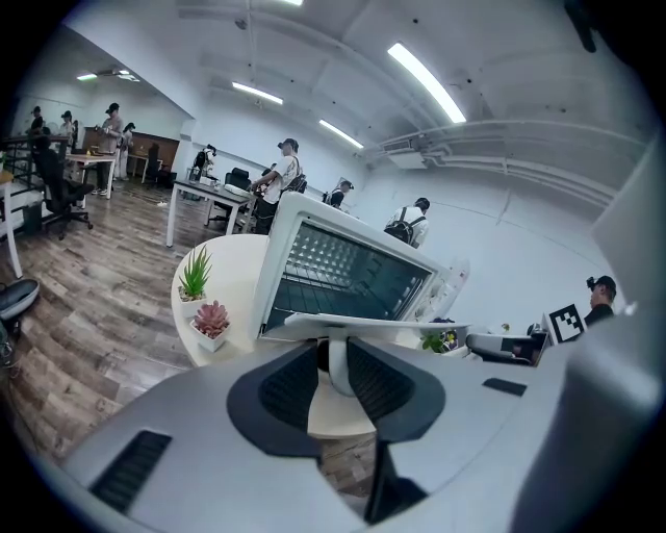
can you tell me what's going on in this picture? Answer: a gripper is in front of an open white oven on a round table with small potted plants, in a big room where several people are standing around.
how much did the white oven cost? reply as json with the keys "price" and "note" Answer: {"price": null, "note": "can't tell the price from the photo"}
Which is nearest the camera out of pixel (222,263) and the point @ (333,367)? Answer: point @ (333,367)
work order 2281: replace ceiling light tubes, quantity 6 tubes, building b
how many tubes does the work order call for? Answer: 6 tubes
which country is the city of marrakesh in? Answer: marrakesh is in morocco.
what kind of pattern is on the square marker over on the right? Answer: black and white blocky squares
